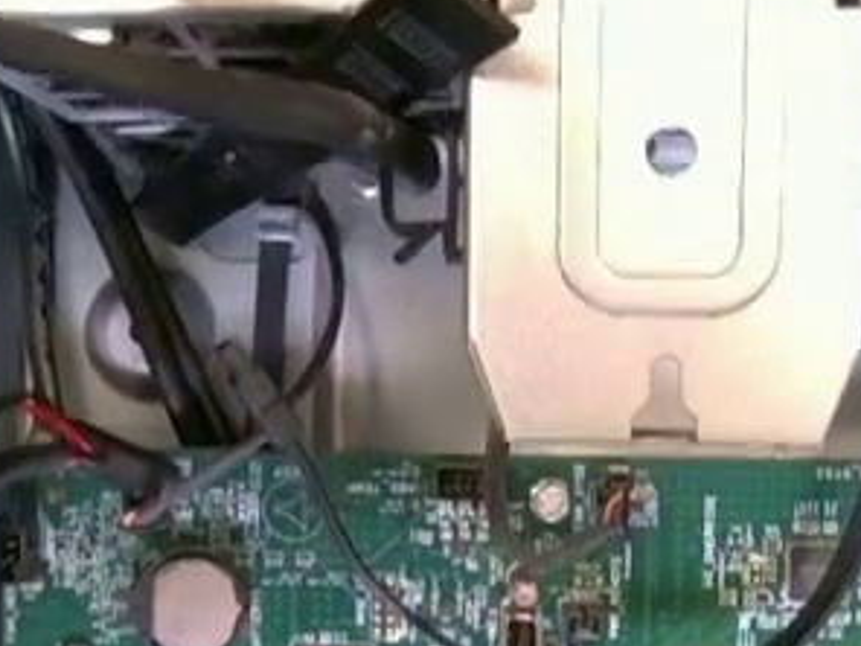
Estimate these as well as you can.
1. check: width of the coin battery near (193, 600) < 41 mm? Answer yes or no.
Yes.
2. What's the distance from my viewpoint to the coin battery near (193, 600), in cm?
Approximately 22.8 cm.
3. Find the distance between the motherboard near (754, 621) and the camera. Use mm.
Approximately 225 mm.
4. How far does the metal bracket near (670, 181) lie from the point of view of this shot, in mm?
Approximately 139 mm.
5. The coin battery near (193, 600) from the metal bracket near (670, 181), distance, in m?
Approximately 0.130 m.
